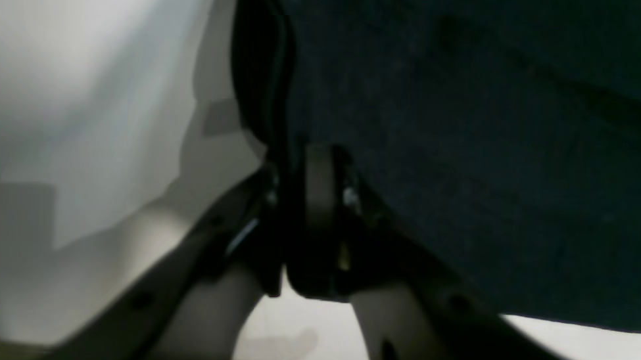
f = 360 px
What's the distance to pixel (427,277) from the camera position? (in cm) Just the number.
7
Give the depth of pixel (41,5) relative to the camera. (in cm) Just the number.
11
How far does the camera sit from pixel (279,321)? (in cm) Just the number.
16
